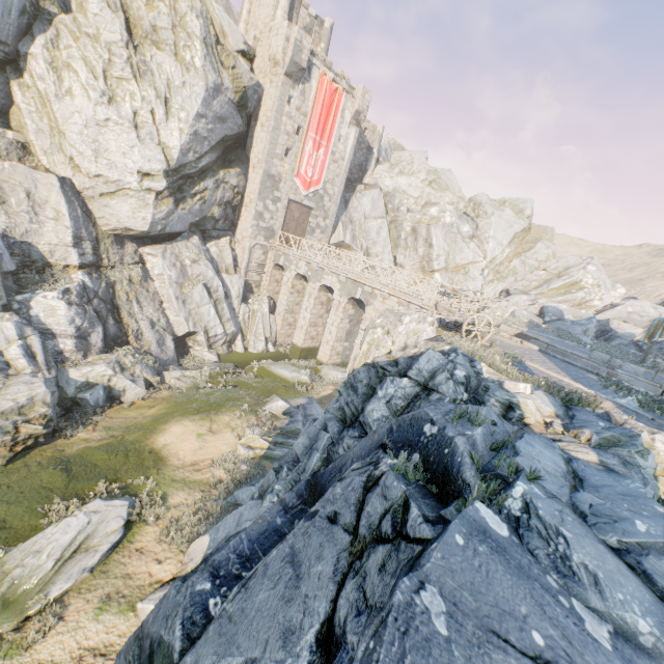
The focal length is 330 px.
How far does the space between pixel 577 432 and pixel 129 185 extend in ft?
78.4

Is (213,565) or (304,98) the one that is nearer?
(213,565)

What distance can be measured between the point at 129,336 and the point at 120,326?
77cm

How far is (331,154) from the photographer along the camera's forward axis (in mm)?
29469

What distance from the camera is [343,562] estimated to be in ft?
11.2

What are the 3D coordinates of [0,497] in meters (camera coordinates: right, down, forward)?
(-10.58, 5.28, 10.59)

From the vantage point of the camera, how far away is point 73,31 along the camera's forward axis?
18.0m

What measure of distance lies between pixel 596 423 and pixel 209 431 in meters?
13.7

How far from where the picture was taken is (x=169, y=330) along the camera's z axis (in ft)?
71.9

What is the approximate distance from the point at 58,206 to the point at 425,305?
20882mm

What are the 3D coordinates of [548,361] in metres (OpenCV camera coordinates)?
(8.61, 1.18, 13.22)

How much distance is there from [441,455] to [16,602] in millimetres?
10716

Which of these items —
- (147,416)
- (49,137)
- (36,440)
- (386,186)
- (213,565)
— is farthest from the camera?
(386,186)

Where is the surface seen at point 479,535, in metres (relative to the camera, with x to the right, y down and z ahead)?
(1.26, 1.74, 2.83)

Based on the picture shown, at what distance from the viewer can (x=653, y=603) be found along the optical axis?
2662 millimetres

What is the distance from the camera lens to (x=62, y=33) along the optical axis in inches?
703

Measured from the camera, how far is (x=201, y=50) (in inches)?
808

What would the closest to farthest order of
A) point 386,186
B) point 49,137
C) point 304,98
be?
1. point 49,137
2. point 304,98
3. point 386,186

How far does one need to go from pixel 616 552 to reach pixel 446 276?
35114 mm

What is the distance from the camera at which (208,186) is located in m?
23.7

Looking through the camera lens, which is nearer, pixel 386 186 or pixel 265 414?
pixel 265 414

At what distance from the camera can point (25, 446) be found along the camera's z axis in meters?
12.6

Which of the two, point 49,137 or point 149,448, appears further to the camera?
point 49,137
